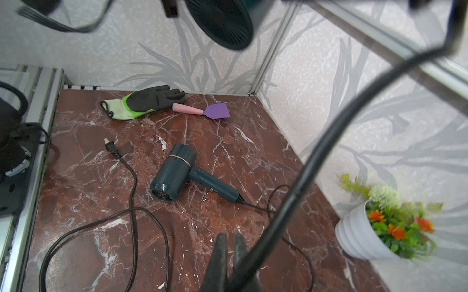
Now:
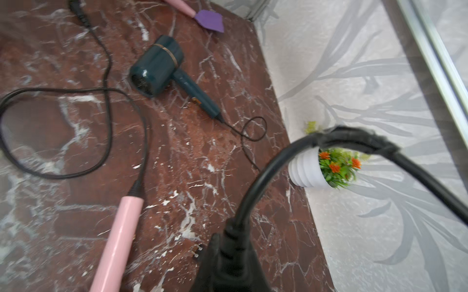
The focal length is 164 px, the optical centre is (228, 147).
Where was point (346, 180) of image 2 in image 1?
[423, 250]
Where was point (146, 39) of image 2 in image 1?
[165, 148]
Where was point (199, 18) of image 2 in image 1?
[208, 113]
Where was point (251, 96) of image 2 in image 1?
[269, 164]
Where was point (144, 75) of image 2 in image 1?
[161, 189]
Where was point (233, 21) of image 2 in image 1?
[237, 102]
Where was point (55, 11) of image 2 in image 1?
[96, 155]
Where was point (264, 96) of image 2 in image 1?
[283, 159]
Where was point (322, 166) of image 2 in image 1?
[378, 232]
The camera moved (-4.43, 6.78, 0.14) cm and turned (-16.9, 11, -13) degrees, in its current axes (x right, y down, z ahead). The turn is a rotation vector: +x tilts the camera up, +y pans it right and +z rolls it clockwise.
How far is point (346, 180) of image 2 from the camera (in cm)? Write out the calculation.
Match in image 1: (423, 250)
Lens distortion: small, but non-square pixels can throw off triangulation
Depth ≈ 44.0 cm
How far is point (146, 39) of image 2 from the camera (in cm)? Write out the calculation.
Match in image 1: (165, 148)
Lens distortion: small, but non-square pixels can throw off triangulation
Depth ≈ 39.0 cm
